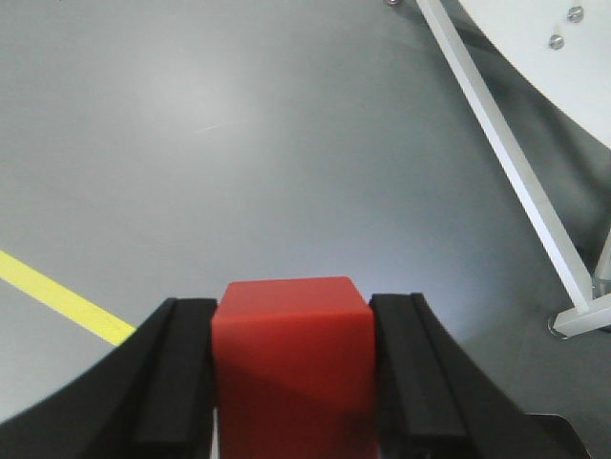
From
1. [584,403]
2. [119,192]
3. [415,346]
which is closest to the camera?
[415,346]

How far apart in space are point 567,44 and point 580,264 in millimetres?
573

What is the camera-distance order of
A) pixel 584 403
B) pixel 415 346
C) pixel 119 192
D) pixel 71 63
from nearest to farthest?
1. pixel 415 346
2. pixel 584 403
3. pixel 119 192
4. pixel 71 63

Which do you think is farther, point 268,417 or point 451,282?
point 451,282

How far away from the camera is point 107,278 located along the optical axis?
3.720ft

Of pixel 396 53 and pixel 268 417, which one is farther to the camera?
pixel 396 53

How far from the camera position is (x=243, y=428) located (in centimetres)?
10.9

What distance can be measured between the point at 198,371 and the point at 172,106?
4.395 ft

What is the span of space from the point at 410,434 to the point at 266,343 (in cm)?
3.8

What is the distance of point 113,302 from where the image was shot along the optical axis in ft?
3.640

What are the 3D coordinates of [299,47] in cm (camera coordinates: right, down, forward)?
(1.2, -48.8, 144.2)

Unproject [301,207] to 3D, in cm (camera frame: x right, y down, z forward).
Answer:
(1.5, -0.3, 121.7)

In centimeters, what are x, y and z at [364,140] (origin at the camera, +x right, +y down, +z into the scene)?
(19.0, -18.7, 130.1)

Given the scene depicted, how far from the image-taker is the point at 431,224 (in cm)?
119.5

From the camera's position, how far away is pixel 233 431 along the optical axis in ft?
0.359

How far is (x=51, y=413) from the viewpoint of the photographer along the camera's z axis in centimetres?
7.1

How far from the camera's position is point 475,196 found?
1.225 metres

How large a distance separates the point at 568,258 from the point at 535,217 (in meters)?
0.109

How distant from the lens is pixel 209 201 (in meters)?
1.223

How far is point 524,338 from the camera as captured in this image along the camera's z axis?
1.080 meters

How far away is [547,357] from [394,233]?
428 mm

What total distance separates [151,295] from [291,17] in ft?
3.103

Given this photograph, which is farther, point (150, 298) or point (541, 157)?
point (541, 157)
